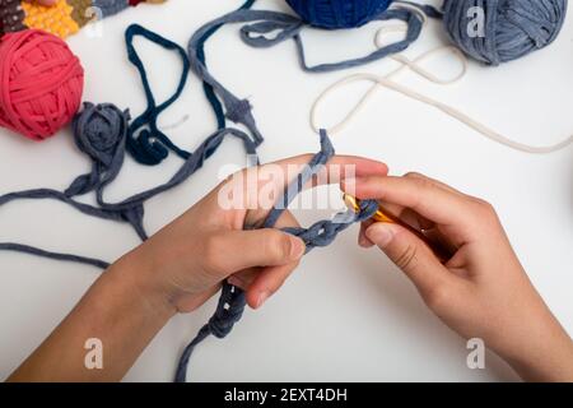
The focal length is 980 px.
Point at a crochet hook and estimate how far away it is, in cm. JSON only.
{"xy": [394, 219], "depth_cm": 61.3}
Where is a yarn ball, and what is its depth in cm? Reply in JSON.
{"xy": [101, 131], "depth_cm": 70.2}
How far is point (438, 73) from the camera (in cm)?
73.0
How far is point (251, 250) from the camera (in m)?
0.56
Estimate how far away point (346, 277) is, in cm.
66.6
